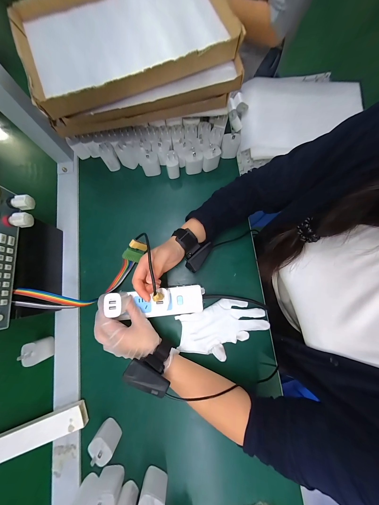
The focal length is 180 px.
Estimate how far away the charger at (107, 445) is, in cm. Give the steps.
Opposite edges: (117, 423), (91, 465)
Physical size ≈ 9.0 cm
Size in pixels = √((117 - 91)² + (465 - 423)²) = 49 px
Distance = focal length · physical size / size in pixels = 180 · 9.0 / 49 = 33.1 cm
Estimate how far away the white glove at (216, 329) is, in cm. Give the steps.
Opposite edges: (177, 348), (265, 314)
Physical size ≈ 19.6 cm
Size in pixels = √((265 - 177)² + (348 - 314)²) = 94 px
Distance = focal length · physical size / size in pixels = 180 · 19.6 / 94 = 37.5 cm
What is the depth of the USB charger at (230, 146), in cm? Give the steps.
Opposite edges: (232, 132), (227, 159)
Physical size ≈ 6.5 cm
Size in pixels = √((232 - 227)² + (159 - 132)²) = 27 px
Distance = focal length · physical size / size in pixels = 180 · 6.5 / 27 = 43.3 cm
